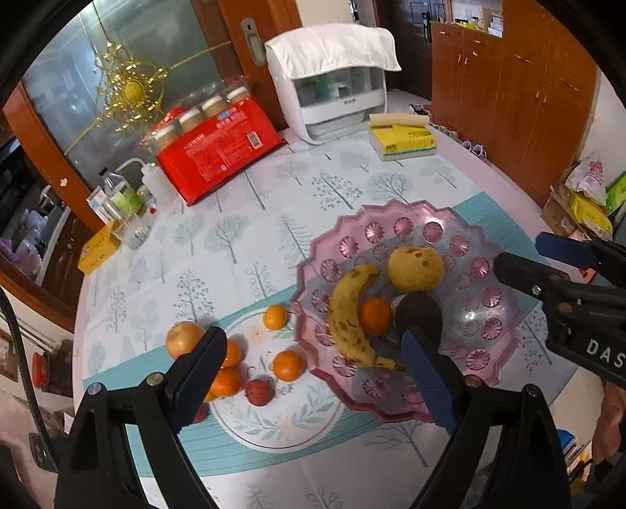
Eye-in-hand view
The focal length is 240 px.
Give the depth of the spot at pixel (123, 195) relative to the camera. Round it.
19 in

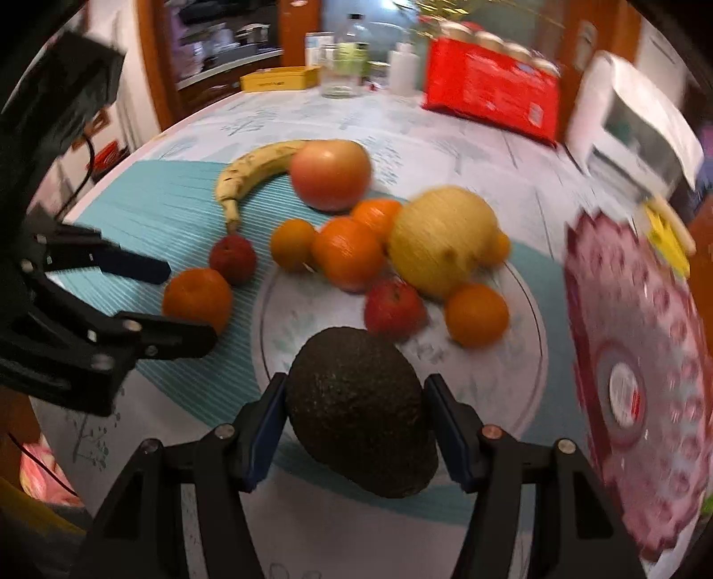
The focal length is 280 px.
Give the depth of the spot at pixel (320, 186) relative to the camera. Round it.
7 in

